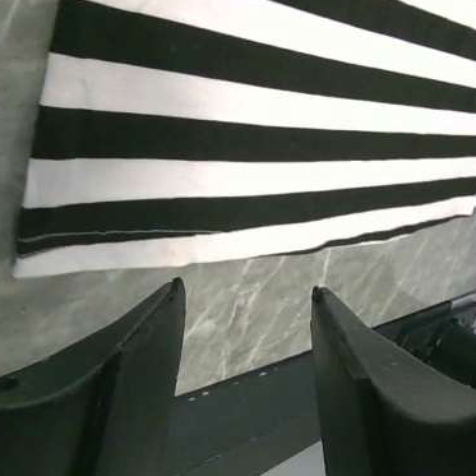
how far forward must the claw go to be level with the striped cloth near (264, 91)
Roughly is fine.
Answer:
5 in
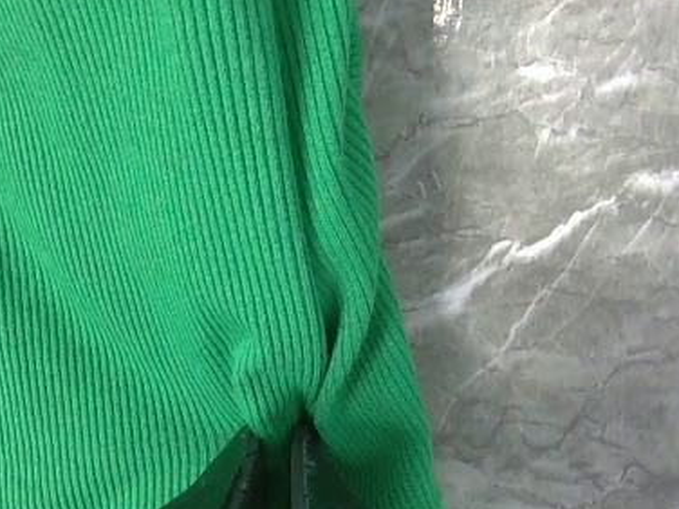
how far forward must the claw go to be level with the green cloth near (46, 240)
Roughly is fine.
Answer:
1 in
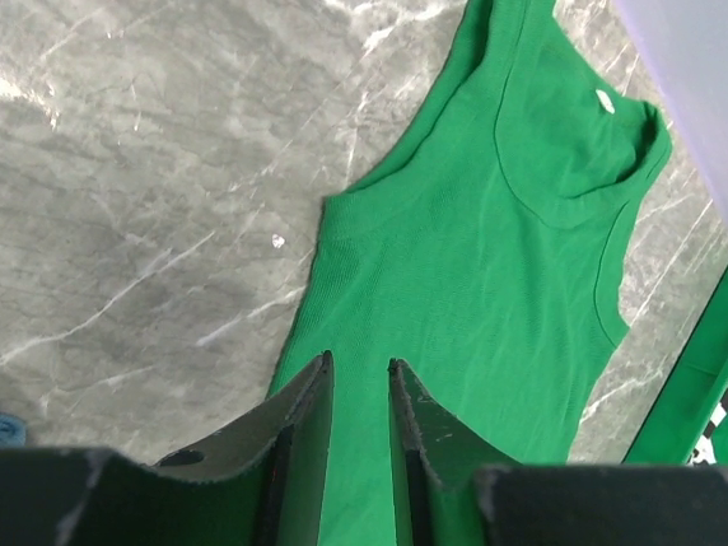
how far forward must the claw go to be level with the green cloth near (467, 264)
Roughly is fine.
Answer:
7 in
